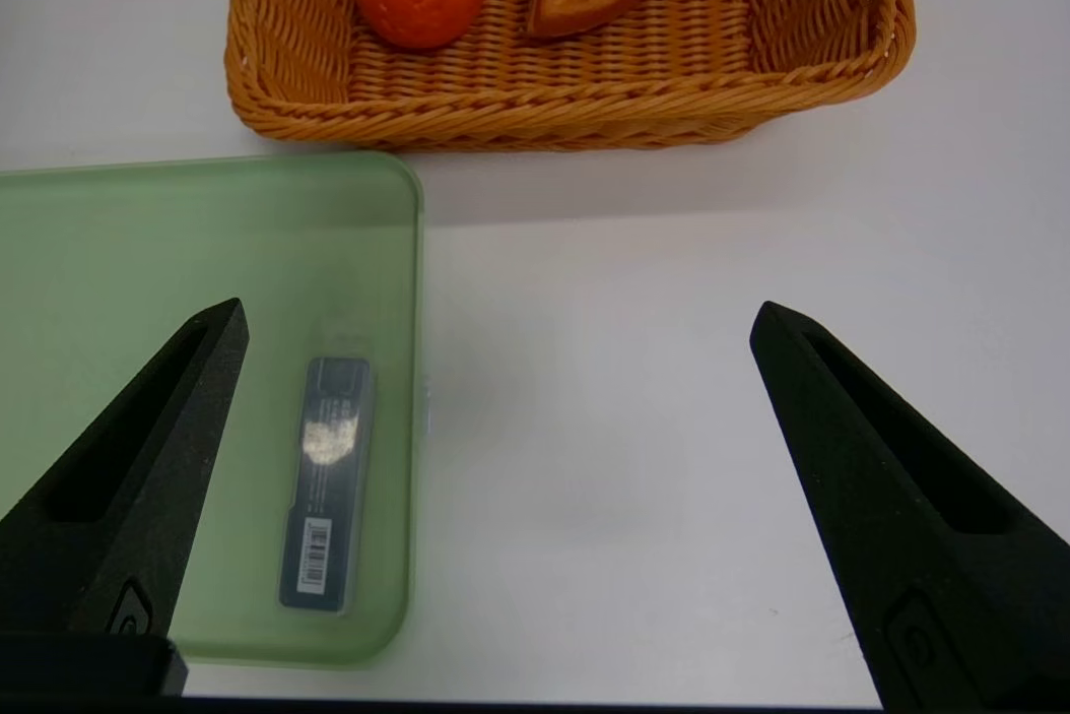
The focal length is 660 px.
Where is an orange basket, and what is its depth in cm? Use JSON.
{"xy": [495, 109], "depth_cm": 28.4}
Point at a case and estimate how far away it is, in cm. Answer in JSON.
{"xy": [329, 481], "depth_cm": 32.0}
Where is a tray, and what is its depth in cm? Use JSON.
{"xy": [39, 317], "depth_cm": 38.0}
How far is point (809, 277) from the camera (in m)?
0.331
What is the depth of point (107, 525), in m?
0.071
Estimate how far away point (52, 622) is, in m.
0.060
